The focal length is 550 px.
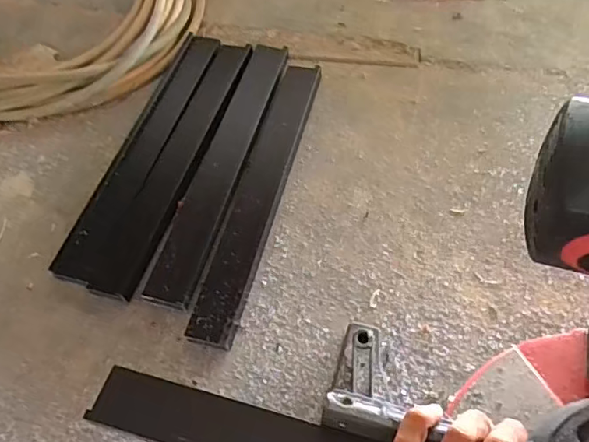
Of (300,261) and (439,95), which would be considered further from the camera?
(439,95)

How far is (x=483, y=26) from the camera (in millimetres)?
755

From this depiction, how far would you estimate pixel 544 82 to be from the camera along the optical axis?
702mm

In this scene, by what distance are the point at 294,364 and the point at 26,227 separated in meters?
0.34

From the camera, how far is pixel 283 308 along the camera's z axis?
0.55 m

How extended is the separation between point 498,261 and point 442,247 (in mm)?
56

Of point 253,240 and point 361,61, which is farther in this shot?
point 361,61

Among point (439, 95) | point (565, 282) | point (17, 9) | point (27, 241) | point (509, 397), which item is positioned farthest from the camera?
point (17, 9)

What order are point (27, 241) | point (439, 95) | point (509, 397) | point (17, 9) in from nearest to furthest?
point (509, 397) < point (27, 241) < point (439, 95) < point (17, 9)

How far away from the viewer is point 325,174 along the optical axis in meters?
0.64

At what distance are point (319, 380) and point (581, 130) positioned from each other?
1.038 ft

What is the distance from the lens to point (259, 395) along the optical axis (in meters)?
0.51

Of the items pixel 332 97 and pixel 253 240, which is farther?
pixel 332 97

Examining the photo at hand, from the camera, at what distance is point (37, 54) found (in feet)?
2.54

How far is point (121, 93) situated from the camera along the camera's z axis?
71.4 cm

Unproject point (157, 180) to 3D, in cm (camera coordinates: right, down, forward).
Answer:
(-15.5, -4.6, 62.7)

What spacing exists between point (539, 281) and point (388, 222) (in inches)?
6.37

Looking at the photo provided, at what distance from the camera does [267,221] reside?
601mm

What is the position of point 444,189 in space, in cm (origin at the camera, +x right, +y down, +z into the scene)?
(16.8, -3.5, 62.1)

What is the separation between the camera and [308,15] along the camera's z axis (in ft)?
2.58

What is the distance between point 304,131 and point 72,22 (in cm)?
40.7

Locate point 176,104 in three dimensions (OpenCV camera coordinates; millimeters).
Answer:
(-147, -145, 692)

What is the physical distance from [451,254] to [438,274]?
29mm
